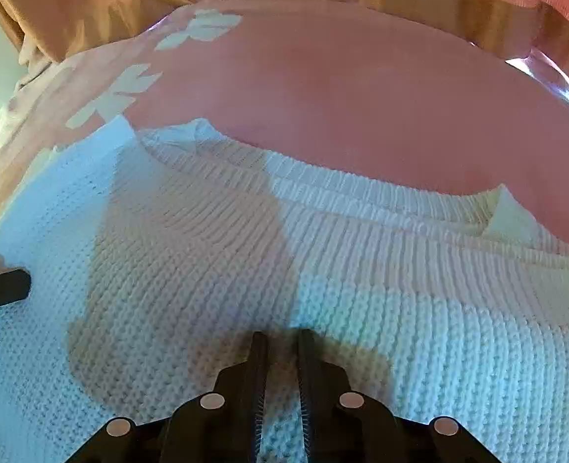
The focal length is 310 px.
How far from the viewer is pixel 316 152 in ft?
0.58

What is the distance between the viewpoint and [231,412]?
0.07m

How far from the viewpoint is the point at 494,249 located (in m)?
0.13

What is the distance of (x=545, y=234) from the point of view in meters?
0.12

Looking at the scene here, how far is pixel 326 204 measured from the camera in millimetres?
153

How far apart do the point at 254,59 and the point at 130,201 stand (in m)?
0.18

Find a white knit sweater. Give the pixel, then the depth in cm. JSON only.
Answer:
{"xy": [333, 280], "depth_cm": 12.5}

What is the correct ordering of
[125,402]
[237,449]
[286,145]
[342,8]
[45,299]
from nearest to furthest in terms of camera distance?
[237,449], [125,402], [45,299], [286,145], [342,8]

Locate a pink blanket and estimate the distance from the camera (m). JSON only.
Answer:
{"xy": [382, 96], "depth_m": 0.203}

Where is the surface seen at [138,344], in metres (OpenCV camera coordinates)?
(-0.063, 0.047, 0.112)

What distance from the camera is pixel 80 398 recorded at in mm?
101

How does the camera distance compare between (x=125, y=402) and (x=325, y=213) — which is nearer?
(x=125, y=402)

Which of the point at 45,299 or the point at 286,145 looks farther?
the point at 286,145

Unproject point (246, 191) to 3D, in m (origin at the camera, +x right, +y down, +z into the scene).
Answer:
(-0.020, -0.021, 0.160)

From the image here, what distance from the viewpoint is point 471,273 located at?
0.12 meters

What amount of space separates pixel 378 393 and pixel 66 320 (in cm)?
14.9

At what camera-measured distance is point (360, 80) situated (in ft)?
0.71

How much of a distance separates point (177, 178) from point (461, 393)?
0.588 ft

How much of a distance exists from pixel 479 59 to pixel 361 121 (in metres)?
0.19
